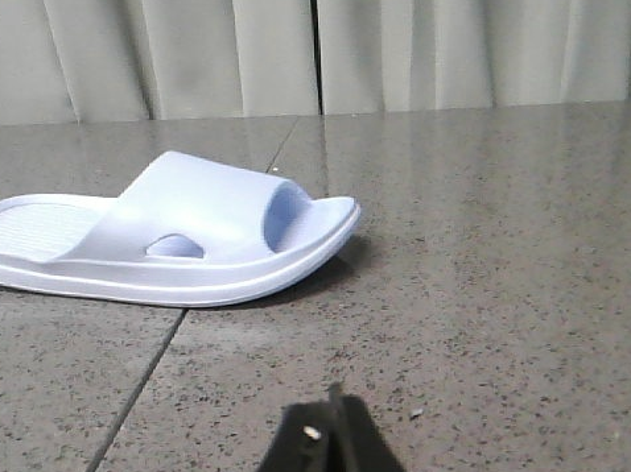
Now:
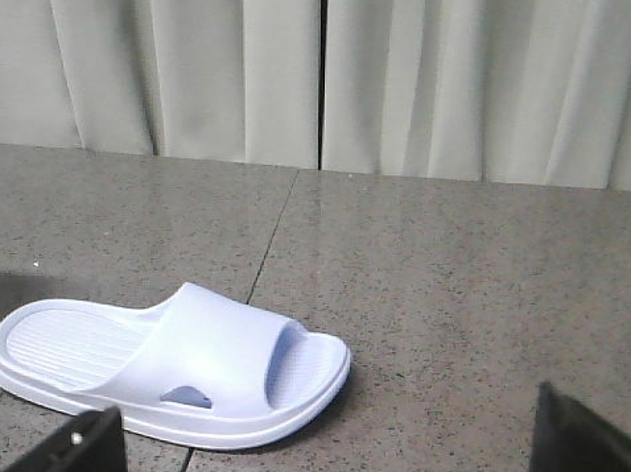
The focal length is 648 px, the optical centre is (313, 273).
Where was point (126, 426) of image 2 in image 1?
[110, 294]
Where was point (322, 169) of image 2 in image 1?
[324, 113]
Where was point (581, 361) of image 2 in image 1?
[626, 213]
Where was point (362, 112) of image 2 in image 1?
[360, 44]
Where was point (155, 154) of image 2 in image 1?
[151, 119]
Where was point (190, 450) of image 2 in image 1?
[185, 310]
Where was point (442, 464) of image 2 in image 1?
[477, 299]
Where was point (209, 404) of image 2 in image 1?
[201, 252]
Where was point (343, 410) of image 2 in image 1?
[358, 269]
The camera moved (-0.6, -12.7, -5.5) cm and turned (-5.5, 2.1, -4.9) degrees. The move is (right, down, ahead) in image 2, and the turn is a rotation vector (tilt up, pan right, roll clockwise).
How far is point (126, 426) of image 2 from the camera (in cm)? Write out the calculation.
Same point in image 1: (110, 294)
Lens distortion: small
With the camera's turn undone = (110, 294) rotated by (5.5, -2.1, 4.9) degrees = (85, 213)
Shift in y = 213 - 426 = -213 px
Pixels from centre = 213 - 273 = -60 px
Depth = (focal length * move down - pixels from centre * move ahead) / shift = (648 * (-12.7) - (-60) * (-5.5)) / (-213) = (-8229.6 - 330) / (-213) = -8559.6 / (-213) = 40.2 cm
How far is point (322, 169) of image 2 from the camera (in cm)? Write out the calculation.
Same point in image 1: (324, 113)
Lens distortion: small
With the camera's turn undone = (324, 113) rotated by (5.5, -2.1, 4.9) degrees = (317, 46)
Shift in y = 46 - 169 = -123 px
Pixels from centre = 46 - 273 = -227 px
Depth = (focal length * move down - pixels from centre * move ahead) / shift = (648 * (-12.7) - (-227) * (-5.5)) / (-123) = (-8229.6 - 1248.5) / (-123) = -9478.1 / (-123) = 77.1 cm
